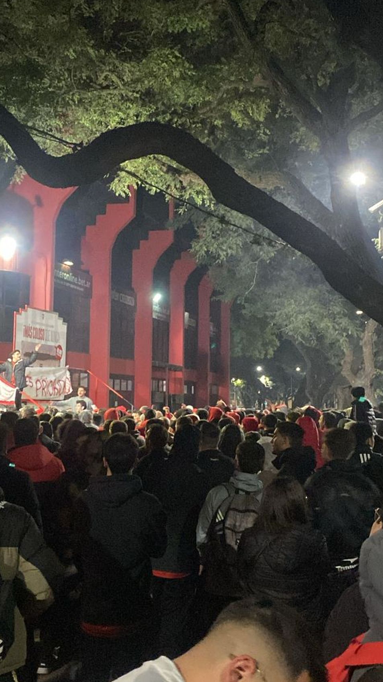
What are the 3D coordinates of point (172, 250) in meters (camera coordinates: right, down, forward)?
(-1.10, -5.18, 45.19)

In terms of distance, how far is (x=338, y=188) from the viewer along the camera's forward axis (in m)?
11.6

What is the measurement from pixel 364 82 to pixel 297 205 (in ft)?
36.9

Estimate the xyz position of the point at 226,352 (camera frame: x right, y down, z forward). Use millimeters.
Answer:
(2294, 759, 51718)

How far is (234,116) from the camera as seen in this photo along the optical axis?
14.4m

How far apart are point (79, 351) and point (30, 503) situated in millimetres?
31899

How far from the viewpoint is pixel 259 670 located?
1.59 meters

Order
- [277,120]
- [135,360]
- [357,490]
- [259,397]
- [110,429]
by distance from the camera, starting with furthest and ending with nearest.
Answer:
[259,397]
[135,360]
[277,120]
[110,429]
[357,490]

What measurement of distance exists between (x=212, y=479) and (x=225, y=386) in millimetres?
46818

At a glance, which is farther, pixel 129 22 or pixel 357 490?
pixel 129 22

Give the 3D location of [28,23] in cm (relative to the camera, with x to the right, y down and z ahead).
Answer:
(-237, -463, 1145)

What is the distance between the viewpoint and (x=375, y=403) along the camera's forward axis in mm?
47871

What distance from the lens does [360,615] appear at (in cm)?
313

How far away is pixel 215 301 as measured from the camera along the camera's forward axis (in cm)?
5493

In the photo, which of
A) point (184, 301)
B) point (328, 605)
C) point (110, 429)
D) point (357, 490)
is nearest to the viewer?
point (328, 605)

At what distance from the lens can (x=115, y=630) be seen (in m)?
5.01

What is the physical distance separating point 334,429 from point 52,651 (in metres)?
3.11

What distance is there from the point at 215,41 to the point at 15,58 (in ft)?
11.0

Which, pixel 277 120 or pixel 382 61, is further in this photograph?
pixel 277 120

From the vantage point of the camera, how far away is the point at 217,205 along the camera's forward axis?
24094 mm

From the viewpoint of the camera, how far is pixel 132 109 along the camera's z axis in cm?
1391

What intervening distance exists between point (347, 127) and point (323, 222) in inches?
63.7

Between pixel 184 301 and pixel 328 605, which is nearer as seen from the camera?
pixel 328 605
